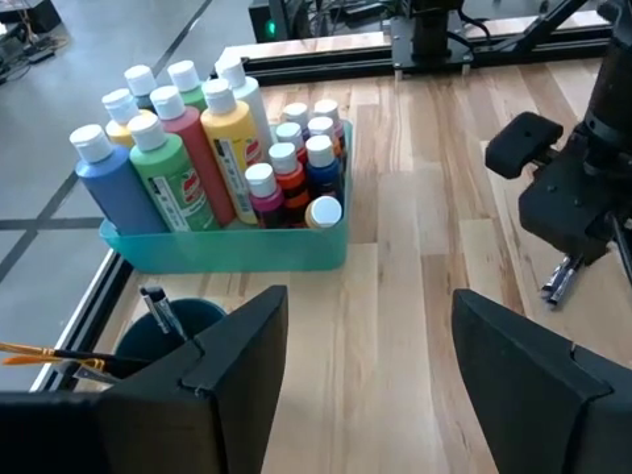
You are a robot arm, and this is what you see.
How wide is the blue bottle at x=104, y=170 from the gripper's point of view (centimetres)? 4 cm
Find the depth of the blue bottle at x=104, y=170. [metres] 0.38 m
